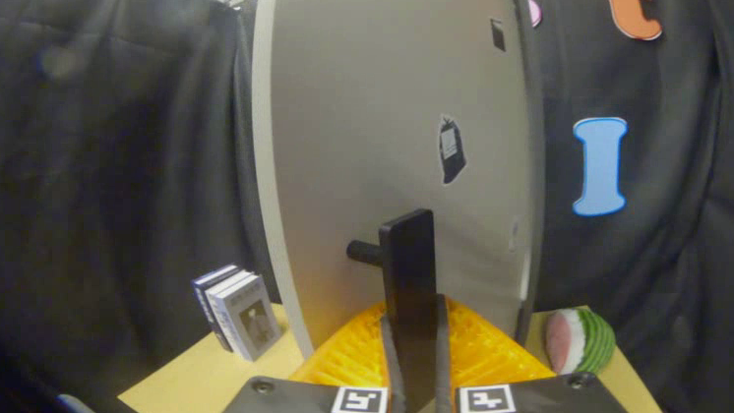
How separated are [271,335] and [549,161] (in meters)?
0.928

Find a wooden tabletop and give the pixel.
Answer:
(198,394)

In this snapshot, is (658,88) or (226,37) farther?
(226,37)

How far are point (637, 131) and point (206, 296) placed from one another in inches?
46.46

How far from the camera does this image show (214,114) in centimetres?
94.3

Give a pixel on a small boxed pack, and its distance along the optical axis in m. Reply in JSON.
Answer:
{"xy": [240, 308], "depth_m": 0.698}

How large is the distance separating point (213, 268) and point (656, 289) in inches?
58.04

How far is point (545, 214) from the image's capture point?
0.785 metres

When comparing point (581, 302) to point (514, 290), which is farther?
point (581, 302)

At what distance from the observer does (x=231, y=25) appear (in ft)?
3.031

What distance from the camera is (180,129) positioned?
0.848 meters

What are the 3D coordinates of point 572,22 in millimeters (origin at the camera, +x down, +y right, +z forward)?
(-564, 534, 596)

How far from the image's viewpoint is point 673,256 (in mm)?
651

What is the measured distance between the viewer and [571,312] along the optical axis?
649mm

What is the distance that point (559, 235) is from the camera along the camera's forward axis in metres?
0.786

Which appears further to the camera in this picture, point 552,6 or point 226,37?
point 226,37

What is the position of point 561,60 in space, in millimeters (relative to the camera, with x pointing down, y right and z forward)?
(-434, 498, 646)

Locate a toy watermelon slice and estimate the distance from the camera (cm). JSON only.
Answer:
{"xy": [582, 340], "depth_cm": 52.4}

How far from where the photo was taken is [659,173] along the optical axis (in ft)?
1.973

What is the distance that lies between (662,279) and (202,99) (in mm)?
1653
